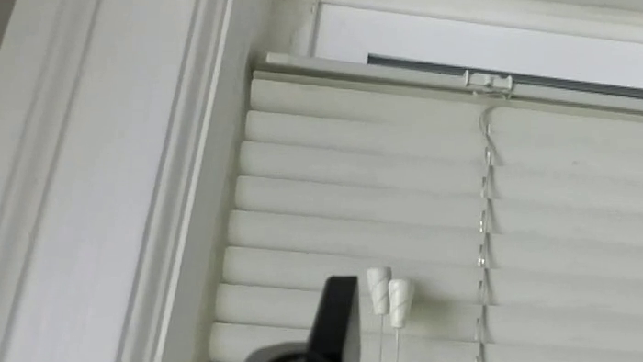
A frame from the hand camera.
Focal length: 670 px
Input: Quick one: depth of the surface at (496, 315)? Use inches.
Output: 12.7 inches.
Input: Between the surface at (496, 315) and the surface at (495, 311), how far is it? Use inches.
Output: 0.1 inches.
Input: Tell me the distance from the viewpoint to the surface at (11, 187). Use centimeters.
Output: 31.8 centimeters.
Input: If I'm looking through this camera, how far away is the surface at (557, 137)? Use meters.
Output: 0.350 meters.
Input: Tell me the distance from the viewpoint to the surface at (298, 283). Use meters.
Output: 0.334 meters.
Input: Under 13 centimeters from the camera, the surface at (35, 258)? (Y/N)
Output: N.
